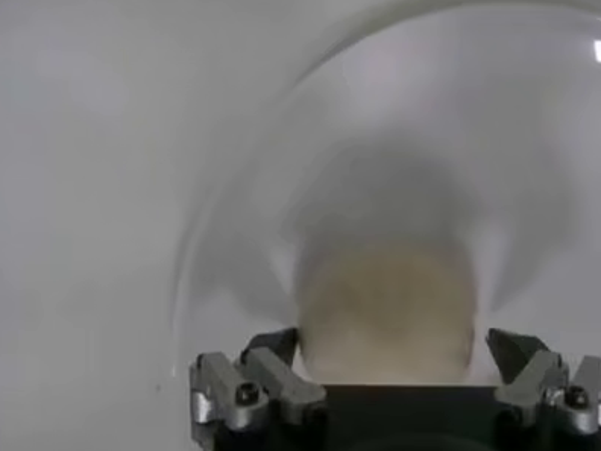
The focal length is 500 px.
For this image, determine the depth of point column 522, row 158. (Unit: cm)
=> Along the camera's viewing axis, point column 522, row 158 is 22.5 cm out.
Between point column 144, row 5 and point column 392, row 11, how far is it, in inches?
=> The direct distance between point column 392, row 11 and point column 144, row 5 works out to 4.8 in.
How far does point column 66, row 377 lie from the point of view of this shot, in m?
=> The distance between the lens and point column 66, row 377 is 0.257 m.
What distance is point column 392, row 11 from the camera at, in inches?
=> Point column 392, row 11 has a depth from the camera of 9.6 in.
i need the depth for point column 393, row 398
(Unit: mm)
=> The distance from the camera to point column 393, row 398 is 156 mm.
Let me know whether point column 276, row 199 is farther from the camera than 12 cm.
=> Yes
